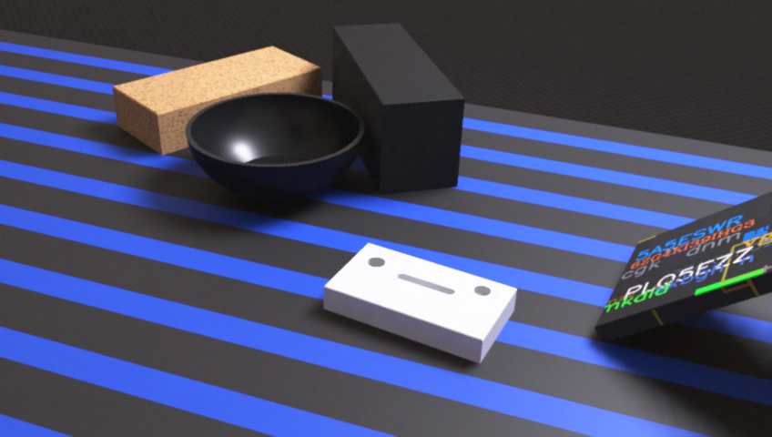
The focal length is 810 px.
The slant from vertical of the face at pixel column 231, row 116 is 19 deg.
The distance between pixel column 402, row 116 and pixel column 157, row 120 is 16 cm.
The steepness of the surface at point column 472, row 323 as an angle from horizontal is 0 deg.
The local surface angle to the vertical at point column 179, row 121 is 0 deg.
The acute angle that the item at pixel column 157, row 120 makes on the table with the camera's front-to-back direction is 46 deg.
